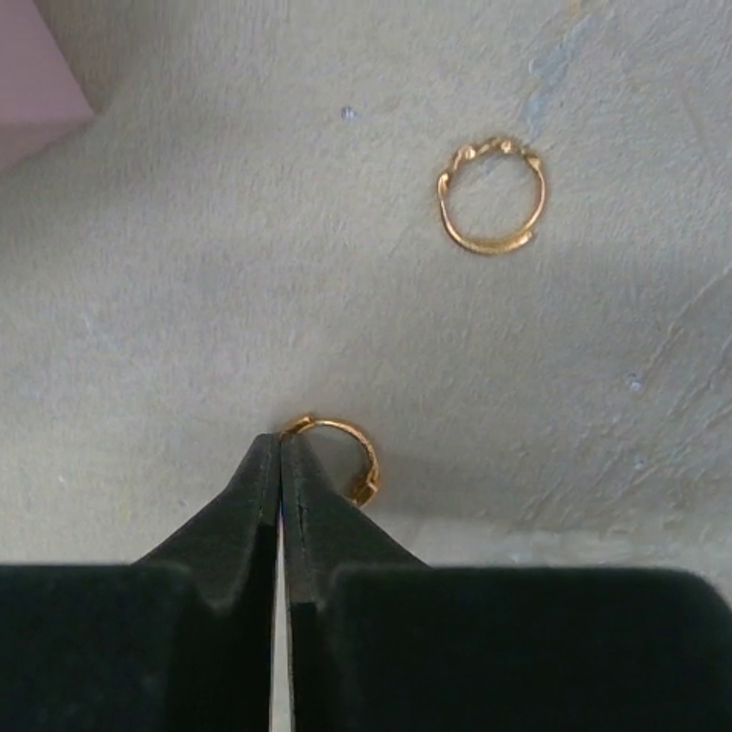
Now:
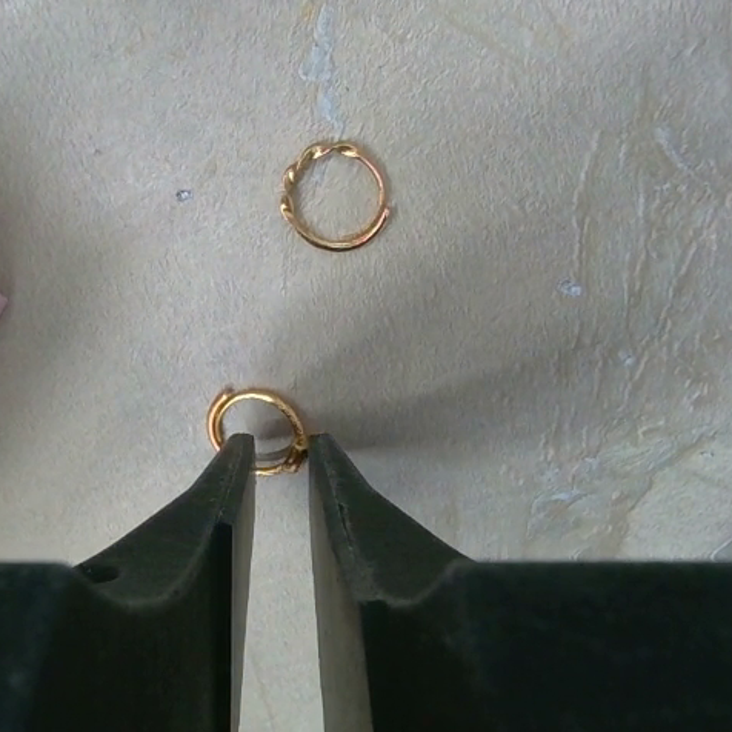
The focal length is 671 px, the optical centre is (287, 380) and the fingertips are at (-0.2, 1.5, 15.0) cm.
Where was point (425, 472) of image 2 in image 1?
[410, 487]
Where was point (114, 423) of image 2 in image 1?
[131, 303]
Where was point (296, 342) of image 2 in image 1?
[368, 311]
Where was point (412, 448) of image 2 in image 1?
[414, 460]
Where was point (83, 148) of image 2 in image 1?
[275, 9]
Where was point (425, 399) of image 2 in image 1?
[453, 420]
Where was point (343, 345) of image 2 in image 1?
[411, 336]
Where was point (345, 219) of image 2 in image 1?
[485, 221]
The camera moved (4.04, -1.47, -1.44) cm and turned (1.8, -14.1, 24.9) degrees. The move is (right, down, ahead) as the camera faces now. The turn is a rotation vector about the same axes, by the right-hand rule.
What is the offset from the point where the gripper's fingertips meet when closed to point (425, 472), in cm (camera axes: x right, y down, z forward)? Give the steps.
In image 1: (410, 487)
Lens distortion: small
Corrected for the turn = (410, 487) rotated by (-1.8, 14.1, -24.9) degrees = (631, 413)
Shift in x = 631 - 425 = 206 px
Pixels from centre = 631 - 287 = 344 px
Depth = (focal length * move right - pixels from centre * move ahead) / shift = (671 * 4.04 - 344 * (-1.44)) / 206 = (2710.84 - (-495.36)) / 206 = 3206.2 / 206 = 15.6 cm
Right of the camera = (x - centre x) * depth / focal length = (425 - 287) * 15.6 / 671 = 3.2 cm
Down from the camera = (y - centre y) * depth / focal length = (472 - 380) * 15.6 / 671 = 2.1 cm
From the fingertips = (right, down, depth) - fingertips = (3.2, 2.1, 15.6) - (-0.2, 1.5, 15.0) = (3.4, 0.6, 0.6) cm
Would the fingertips close on that exact spot? maybe
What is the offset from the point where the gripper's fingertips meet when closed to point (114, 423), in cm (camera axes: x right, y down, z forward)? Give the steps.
In image 1: (131, 303)
Lens distortion: small
Corrected for the turn = (131, 303) rotated by (-1.8, 14.1, -24.9) degrees = (281, 361)
Shift in x = 281 - 114 = 167 px
Pixels from centre = 281 - 287 = -6 px
Depth = (focal length * move right - pixels from centre * move ahead) / shift = (671 * 4.04 - (-6) * (-1.44)) / 167 = (2710.84 - 8.64) / 167 = 2702.2 / 167 = 16.2 cm
Right of the camera = (x - centre x) * depth / focal length = (114 - 287) * 16.2 / 671 = -4.2 cm
Down from the camera = (y - centre y) * depth / focal length = (423 - 380) * 16.2 / 671 = 1.0 cm
From the fingertips = (right, down, depth) - fingertips = (-4.2, 1.0, 16.2) - (-0.2, 1.5, 15.0) = (-4.0, -0.5, 1.2) cm
Would the fingertips close on that exact spot? maybe
